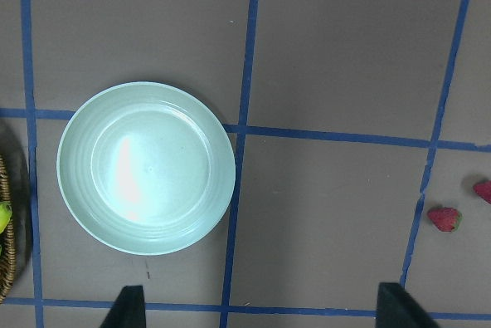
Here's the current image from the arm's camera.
If the plate at (145, 161) had to be moved to sit on the centre marker, should it go right or left? right
Scanning this image right to left, as in Arabic, would you reach the small red green-capped strawberry at (445, 219) before or after the centre? before
